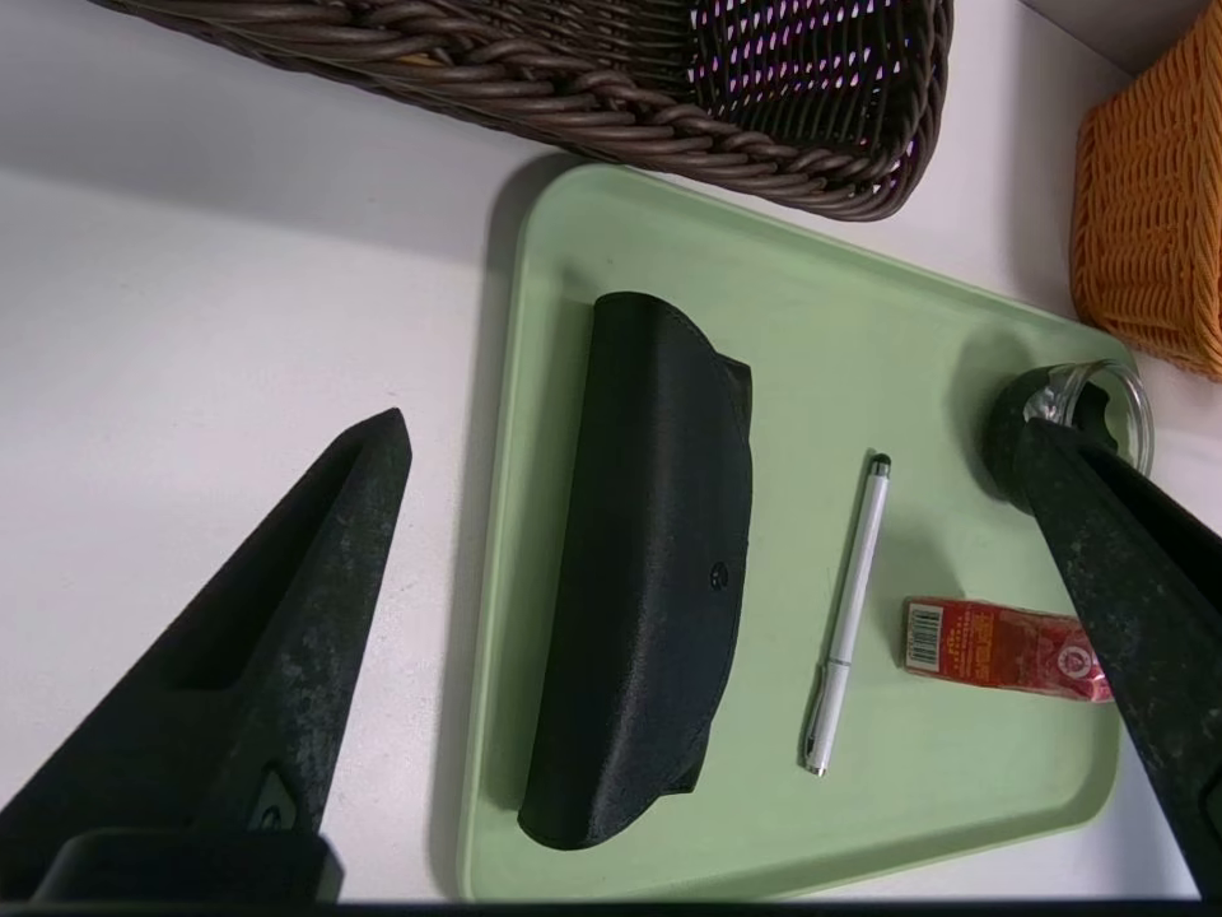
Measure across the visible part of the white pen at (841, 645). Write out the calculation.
Real span ≈ 13.8 cm
Endpoints: (812, 772), (885, 455)
Apparent span = sqrt((885 - 812)^2 + (772 - 455)^2) = 325 px
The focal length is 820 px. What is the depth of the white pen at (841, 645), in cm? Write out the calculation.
Depth = focal length * real span / apparent span = 820 * 13.8 / 325 = 34.8 cm
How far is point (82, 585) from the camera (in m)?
0.214
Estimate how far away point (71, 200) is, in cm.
21.4
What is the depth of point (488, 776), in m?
0.271
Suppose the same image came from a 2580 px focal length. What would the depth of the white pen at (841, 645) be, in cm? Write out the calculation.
Depth = focal length * real span / apparent span = 2580 * 13.8 / 325 = 109.6 cm
